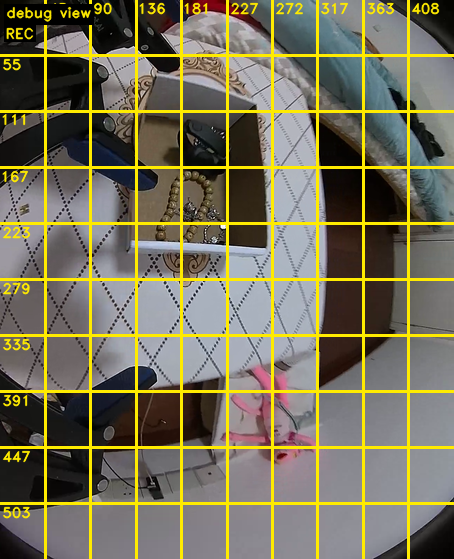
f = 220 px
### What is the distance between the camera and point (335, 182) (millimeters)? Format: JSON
{"result_mm": 1028}

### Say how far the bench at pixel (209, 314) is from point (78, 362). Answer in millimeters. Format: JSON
{"result_mm": 155}

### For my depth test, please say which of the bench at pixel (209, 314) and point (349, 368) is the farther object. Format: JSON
{"result": "point (349, 368)"}

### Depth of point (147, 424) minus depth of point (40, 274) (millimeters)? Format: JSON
{"result_mm": 461}

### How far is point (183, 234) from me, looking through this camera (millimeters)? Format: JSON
{"result_mm": 221}

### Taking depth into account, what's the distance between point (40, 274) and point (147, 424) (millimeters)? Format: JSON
{"result_mm": 707}

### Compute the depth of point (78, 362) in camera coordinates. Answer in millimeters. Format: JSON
{"result_mm": 177}

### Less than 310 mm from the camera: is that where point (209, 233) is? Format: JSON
{"result": true}

